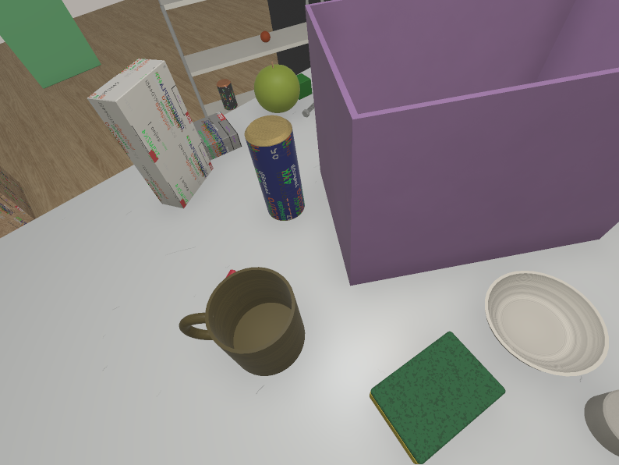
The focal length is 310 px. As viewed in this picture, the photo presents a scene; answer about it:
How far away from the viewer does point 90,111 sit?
211.7 centimetres

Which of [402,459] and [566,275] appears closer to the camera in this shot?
[402,459]

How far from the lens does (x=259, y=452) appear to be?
0.278m

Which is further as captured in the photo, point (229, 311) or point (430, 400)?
point (229, 311)

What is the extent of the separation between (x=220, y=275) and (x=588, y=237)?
1.435 ft

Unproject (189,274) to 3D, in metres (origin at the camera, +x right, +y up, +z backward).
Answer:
(-0.153, -0.053, -0.396)

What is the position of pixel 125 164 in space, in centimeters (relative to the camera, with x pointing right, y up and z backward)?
(-102.2, 37.8, -173.1)

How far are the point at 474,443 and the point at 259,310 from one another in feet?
0.768

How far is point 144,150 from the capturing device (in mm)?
380

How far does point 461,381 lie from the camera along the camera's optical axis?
10.72 inches

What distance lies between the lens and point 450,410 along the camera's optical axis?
0.853ft

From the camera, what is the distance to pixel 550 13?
0.348 m

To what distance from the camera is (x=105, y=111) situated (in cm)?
34.7

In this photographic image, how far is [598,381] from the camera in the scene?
0.284 metres

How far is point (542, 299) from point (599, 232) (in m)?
0.114

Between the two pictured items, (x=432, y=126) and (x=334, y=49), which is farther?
(x=334, y=49)

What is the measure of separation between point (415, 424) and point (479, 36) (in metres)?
0.407
